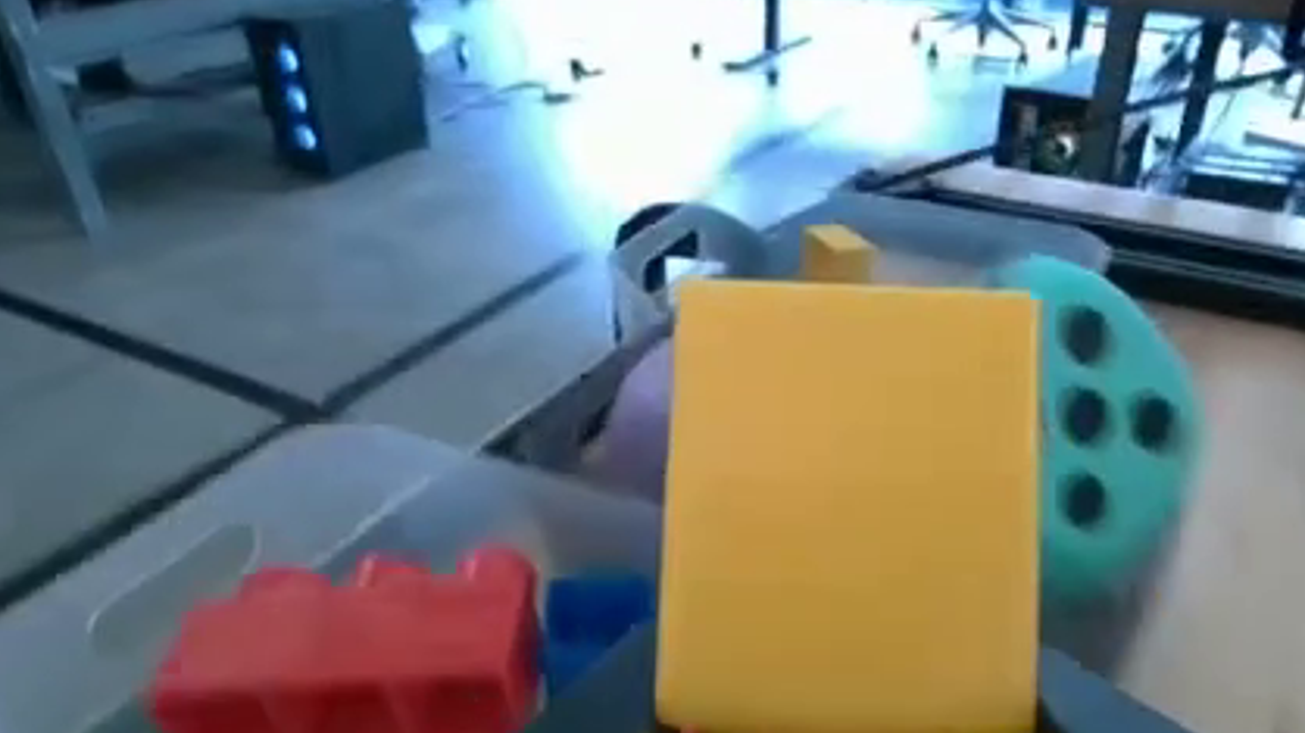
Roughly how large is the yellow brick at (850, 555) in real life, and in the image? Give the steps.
Actual size ≈ 3.7 cm
Edges: (844, 730), (861, 287)
Apparent size = √((861 - 844)² + (730 - 287)²) = 443 px
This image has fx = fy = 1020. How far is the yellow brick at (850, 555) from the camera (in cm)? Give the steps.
Depth = focal length × actual size / apparent size = 1020 × 3.7 / 443 = 8.5 cm
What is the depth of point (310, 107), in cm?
332.1
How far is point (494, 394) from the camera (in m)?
2.234
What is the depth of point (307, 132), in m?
3.385
